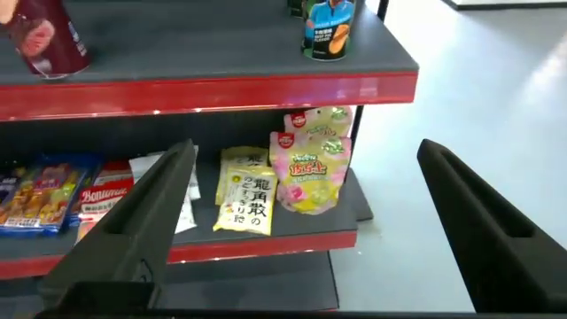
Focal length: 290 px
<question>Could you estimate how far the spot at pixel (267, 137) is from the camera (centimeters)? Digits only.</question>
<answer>84.8</answer>
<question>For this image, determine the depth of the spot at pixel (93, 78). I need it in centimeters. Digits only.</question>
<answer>34.5</answer>
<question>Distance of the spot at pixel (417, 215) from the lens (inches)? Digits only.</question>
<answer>54.1</answer>
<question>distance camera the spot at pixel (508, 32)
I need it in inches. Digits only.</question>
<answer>108.4</answer>
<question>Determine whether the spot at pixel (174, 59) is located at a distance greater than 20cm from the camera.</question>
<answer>Yes.</answer>
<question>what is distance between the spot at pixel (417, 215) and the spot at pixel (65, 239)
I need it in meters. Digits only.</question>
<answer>1.336</answer>
